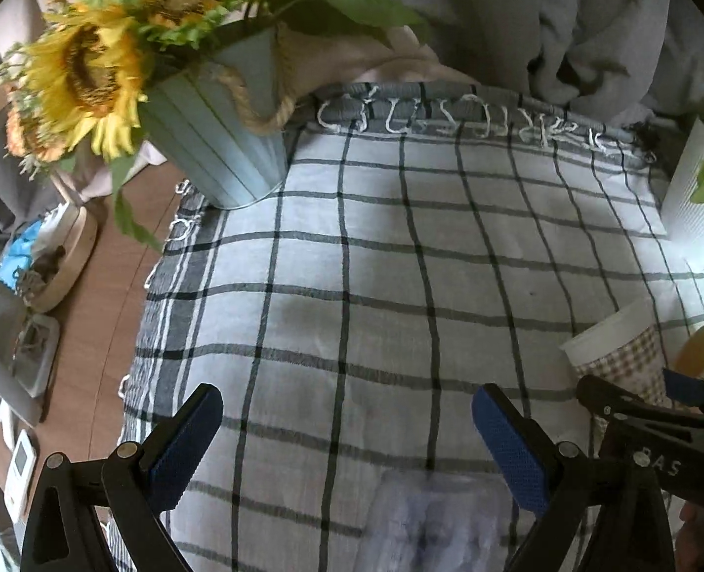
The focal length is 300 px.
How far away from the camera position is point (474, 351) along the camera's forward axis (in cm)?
18.7

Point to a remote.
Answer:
(19, 463)

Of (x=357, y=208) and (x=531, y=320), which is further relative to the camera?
(x=357, y=208)

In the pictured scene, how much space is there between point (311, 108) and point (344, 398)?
31.1 centimetres

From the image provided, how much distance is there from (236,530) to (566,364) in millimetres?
254

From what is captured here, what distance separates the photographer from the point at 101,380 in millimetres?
209

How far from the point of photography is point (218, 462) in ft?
0.542

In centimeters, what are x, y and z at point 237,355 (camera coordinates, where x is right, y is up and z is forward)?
(-8.2, -4.9, 20.3)

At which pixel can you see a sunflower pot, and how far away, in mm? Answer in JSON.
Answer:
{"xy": [223, 138], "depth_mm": 201}

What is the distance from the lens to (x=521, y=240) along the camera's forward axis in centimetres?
22.6

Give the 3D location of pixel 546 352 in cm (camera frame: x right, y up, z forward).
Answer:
(13.7, -4.5, 17.8)

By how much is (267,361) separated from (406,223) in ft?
0.503

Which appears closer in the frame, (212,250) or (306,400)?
(306,400)

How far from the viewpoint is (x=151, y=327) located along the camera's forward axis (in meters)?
0.224

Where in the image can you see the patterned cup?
[618, 354]

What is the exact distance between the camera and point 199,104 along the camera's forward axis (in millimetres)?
162

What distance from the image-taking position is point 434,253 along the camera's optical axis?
229 millimetres

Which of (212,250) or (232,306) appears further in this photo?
(212,250)

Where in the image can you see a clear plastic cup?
(432,537)

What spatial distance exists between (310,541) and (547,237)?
0.294 m

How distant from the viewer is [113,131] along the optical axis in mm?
104
